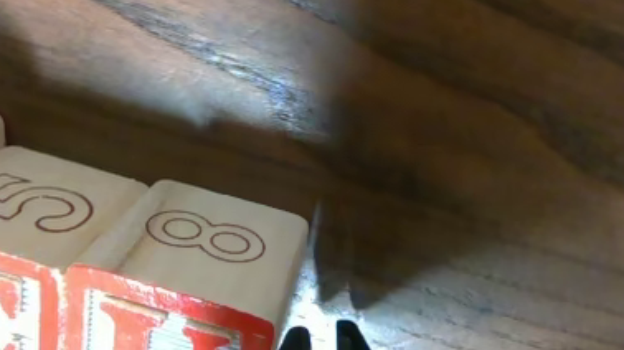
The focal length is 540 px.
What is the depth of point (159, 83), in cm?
9.3
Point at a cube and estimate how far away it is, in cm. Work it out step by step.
Location: (182, 281)
Opposite edges: (69, 282), (274, 344)
Apparent size = sqrt((274 - 69)**2 + (344 - 282)**2) = 214 px
Real size ~ 3.0 cm
Depth = focal length * real size / apparent size = 540 * 3.0 / 214 = 7.6 cm
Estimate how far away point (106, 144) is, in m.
0.10
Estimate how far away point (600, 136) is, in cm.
8.5
